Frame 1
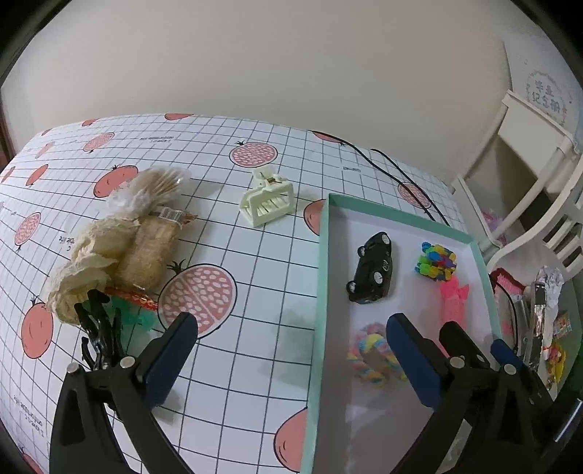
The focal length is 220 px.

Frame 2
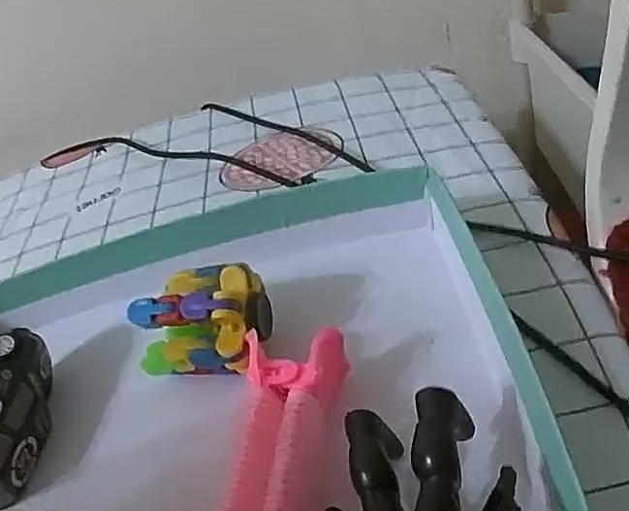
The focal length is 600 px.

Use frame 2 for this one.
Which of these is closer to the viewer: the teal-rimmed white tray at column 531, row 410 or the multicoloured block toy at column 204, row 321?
The teal-rimmed white tray
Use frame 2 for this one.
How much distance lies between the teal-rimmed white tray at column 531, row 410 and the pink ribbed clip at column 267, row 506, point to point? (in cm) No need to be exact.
8 cm
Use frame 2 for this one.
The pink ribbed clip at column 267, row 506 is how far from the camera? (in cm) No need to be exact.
14 cm
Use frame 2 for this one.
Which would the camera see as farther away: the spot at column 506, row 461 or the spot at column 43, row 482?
The spot at column 43, row 482
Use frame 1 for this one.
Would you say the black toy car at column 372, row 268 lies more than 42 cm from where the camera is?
No
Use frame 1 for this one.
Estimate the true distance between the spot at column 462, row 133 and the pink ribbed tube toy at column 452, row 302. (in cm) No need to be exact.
41 cm
